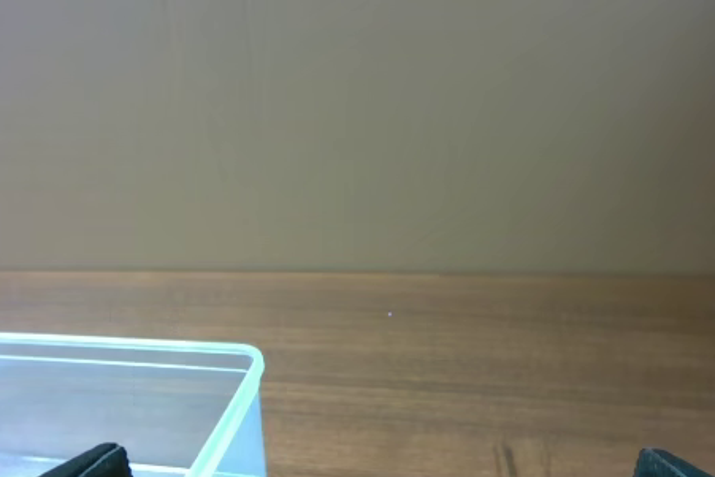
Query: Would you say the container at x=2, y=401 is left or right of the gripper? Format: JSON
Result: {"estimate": "left"}
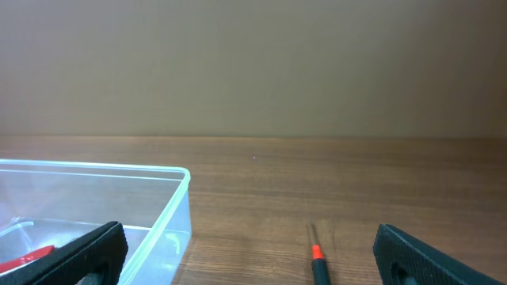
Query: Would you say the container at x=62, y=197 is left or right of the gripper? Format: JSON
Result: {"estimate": "left"}
